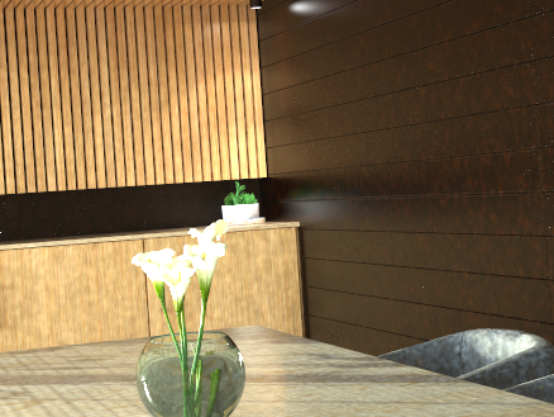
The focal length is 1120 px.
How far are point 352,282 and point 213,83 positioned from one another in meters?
2.21

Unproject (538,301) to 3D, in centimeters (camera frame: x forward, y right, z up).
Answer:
(586, 132, -47)

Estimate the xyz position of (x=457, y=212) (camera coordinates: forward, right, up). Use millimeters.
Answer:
(6533, 1025, -20)

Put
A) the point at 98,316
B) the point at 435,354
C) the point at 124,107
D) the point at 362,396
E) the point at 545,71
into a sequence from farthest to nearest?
the point at 124,107 → the point at 98,316 → the point at 545,71 → the point at 435,354 → the point at 362,396

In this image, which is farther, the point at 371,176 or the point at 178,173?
the point at 178,173

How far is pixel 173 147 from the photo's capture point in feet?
29.5

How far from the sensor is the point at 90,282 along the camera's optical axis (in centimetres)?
813

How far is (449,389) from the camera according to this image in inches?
132

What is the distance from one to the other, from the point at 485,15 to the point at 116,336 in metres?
3.67

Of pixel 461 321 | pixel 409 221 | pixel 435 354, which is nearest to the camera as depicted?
pixel 435 354

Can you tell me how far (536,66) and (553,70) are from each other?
0.14m

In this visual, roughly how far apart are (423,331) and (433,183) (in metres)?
0.94

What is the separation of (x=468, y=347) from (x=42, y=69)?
16.6 ft

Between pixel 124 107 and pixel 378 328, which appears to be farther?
pixel 124 107

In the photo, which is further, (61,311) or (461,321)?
(61,311)

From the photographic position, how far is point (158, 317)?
328 inches

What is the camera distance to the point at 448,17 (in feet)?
21.2

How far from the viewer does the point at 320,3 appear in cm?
807

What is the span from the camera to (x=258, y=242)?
339 inches

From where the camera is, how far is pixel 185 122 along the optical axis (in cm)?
904

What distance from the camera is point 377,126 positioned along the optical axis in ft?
24.2

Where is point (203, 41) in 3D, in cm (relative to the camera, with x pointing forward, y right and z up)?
(913, -61, 136)

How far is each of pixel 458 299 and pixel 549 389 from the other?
9.45 ft
